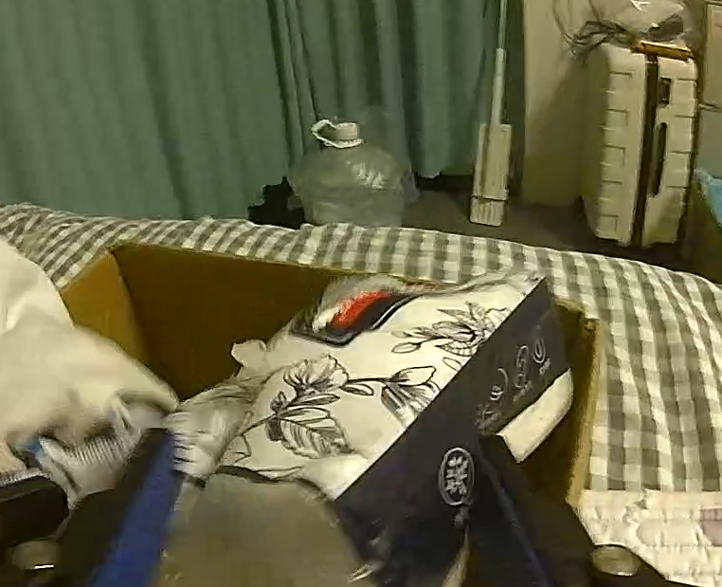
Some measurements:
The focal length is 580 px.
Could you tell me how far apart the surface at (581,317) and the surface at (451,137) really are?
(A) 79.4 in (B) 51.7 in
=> (A)
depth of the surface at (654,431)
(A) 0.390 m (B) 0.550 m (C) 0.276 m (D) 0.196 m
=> (C)
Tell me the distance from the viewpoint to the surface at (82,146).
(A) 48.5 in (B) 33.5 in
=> (A)
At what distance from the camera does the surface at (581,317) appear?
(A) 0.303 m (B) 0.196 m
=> (B)
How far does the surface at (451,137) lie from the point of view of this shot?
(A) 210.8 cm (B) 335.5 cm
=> (A)
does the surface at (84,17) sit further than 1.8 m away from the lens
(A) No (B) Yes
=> (A)
